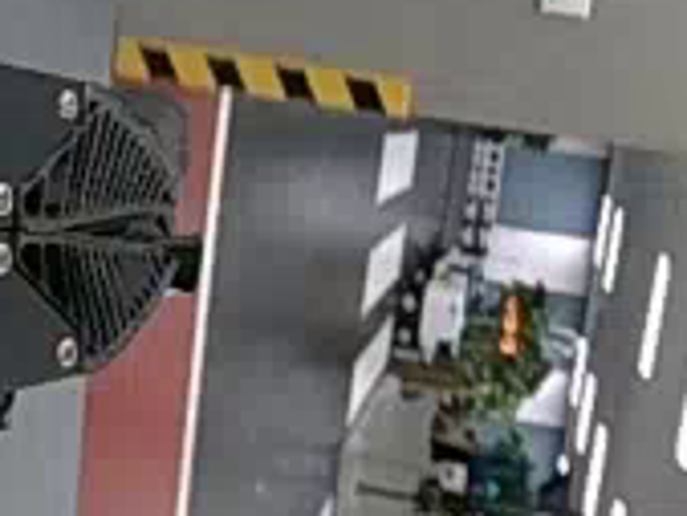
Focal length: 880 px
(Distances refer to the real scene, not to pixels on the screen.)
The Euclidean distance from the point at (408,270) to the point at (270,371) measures 5.08 m.
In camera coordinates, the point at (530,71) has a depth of 2.18 m.
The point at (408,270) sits 9.68 m from the camera.
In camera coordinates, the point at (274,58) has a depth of 2.32 m.
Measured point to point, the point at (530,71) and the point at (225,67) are 0.80 m apart.
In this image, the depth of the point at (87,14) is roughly 2.26 m.
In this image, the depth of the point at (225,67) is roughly 2.36 m.
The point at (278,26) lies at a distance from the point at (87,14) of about 0.47 m.
